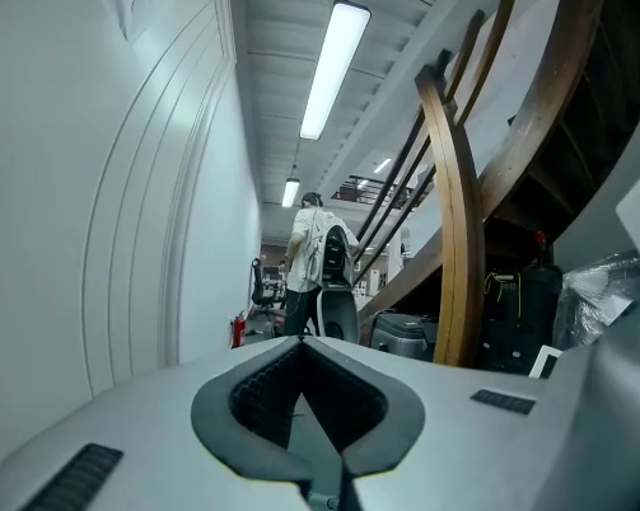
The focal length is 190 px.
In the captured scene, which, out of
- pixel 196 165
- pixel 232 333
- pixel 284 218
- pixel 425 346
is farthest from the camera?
pixel 284 218

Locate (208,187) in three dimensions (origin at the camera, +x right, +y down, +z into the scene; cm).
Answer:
(-69.9, -42.9, 105.0)

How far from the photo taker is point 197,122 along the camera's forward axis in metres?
0.667

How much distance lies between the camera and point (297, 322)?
1668mm

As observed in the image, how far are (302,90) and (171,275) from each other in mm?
2113

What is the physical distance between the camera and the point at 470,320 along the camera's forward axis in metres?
0.875

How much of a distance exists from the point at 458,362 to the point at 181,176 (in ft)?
5.248

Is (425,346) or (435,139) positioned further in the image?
(425,346)

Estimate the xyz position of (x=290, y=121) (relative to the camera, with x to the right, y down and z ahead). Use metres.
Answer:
(-0.341, -1.709, 2.118)

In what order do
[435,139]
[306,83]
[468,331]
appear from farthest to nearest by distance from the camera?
[306,83]
[435,139]
[468,331]

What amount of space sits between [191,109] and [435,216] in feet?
12.500

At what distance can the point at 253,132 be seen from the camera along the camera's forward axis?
2.232 meters

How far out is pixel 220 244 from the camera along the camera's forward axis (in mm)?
1509

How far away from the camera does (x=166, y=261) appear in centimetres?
61.5

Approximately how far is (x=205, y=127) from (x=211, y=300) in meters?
1.209

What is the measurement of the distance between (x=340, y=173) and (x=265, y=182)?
1721mm

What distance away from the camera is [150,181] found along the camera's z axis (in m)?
0.457

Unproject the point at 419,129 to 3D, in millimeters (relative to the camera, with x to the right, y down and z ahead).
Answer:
(832, -1014, 1325)

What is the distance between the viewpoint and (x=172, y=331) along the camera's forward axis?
0.647 meters

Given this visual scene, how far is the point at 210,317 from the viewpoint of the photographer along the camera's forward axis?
52.92 inches

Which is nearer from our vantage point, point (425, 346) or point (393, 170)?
point (425, 346)

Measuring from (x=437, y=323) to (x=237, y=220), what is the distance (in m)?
2.179
